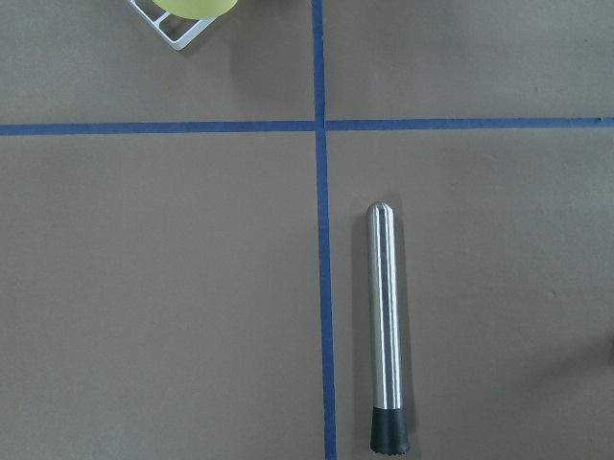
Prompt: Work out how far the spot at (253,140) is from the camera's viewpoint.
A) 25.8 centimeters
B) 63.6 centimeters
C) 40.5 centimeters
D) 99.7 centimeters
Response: C) 40.5 centimeters

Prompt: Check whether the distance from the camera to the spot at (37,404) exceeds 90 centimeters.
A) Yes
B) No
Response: B) No

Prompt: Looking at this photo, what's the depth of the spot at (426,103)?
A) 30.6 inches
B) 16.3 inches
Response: B) 16.3 inches

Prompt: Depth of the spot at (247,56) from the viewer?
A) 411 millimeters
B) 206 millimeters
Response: A) 411 millimeters

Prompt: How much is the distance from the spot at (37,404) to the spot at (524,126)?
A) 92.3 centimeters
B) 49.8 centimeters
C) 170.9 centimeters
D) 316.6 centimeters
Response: B) 49.8 centimeters

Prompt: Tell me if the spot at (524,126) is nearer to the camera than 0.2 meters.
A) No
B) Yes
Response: A) No

